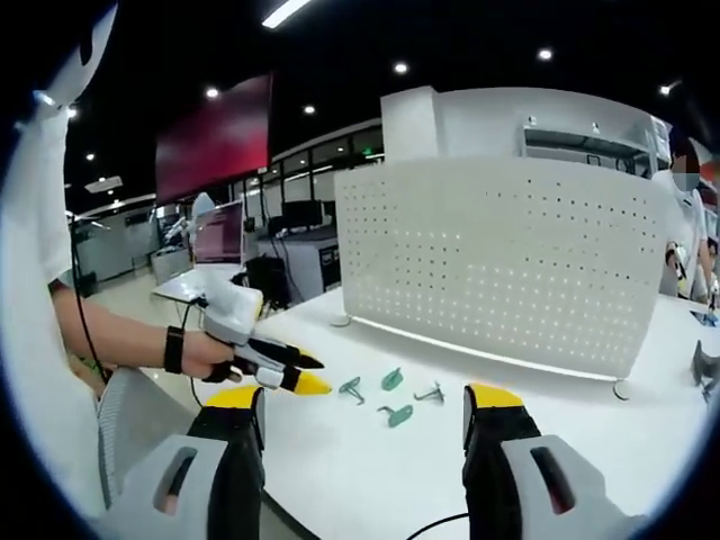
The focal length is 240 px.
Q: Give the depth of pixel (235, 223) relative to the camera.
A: 73.2 cm from the camera.
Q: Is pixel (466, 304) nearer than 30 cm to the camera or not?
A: No.
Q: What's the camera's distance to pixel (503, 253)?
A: I'd estimate 35.2 cm.
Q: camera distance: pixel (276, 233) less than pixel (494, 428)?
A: No.
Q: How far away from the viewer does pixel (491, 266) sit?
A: It's roughly 37.2 cm from the lens.
